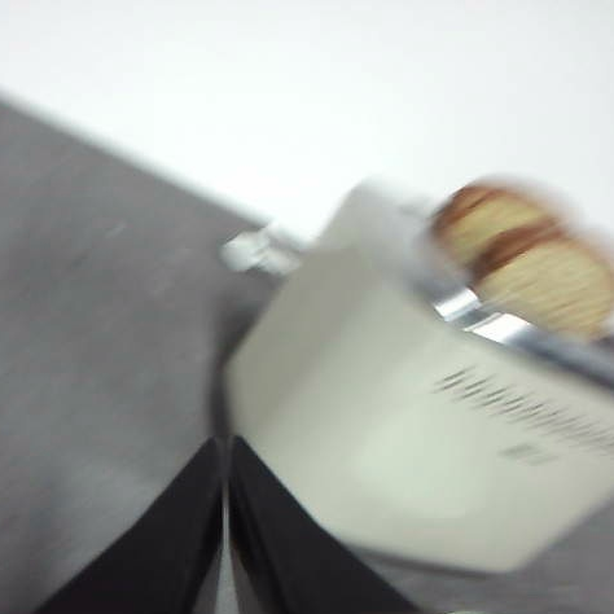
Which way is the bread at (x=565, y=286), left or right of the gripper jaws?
right
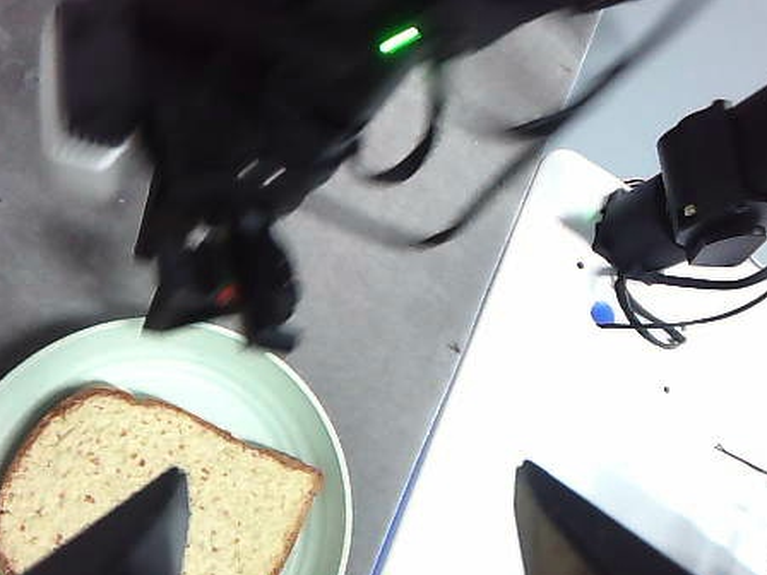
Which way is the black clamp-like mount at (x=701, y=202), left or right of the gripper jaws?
right
